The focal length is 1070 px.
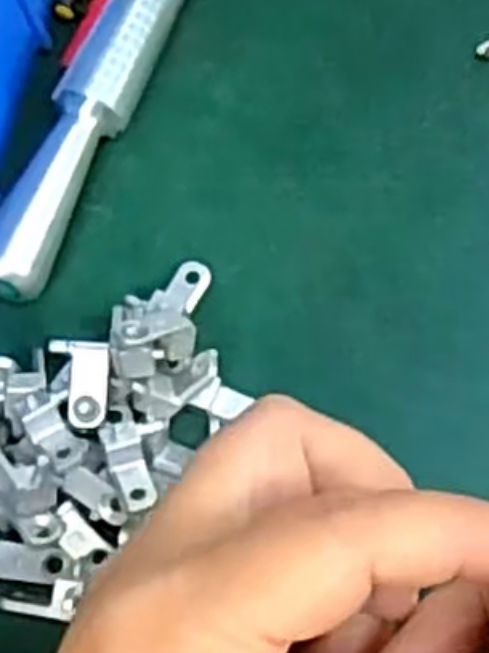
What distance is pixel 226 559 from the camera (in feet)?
0.592

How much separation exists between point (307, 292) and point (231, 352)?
2.8 centimetres

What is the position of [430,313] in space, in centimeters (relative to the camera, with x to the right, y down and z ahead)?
(5.4, -0.4, 30.9)

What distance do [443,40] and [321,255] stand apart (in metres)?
0.085

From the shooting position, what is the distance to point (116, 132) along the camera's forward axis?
328mm

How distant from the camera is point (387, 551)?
18.0cm

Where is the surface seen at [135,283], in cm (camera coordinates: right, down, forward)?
(-3.2, -1.3, 32.0)

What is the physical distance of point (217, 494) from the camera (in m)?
0.201

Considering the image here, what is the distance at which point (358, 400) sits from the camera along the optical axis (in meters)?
0.300

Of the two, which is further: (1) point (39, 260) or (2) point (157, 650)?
(1) point (39, 260)

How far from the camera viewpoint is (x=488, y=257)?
0.315m

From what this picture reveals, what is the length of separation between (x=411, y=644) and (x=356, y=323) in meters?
0.123

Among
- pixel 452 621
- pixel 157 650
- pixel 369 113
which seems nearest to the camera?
pixel 157 650

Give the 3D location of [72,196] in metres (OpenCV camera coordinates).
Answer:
(-0.050, -0.038, 0.320)

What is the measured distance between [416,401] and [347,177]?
0.074 metres

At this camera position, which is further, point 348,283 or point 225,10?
point 225,10

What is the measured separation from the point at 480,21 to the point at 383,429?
14.0cm

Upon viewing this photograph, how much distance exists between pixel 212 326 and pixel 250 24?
0.342ft

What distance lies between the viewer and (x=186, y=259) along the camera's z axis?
12.64 inches

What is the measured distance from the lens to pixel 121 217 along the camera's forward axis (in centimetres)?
32.8

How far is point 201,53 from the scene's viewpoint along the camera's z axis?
344 mm

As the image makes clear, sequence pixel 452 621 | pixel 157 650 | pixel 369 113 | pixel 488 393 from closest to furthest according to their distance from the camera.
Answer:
pixel 157 650 → pixel 452 621 → pixel 488 393 → pixel 369 113

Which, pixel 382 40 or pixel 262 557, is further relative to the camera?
pixel 382 40
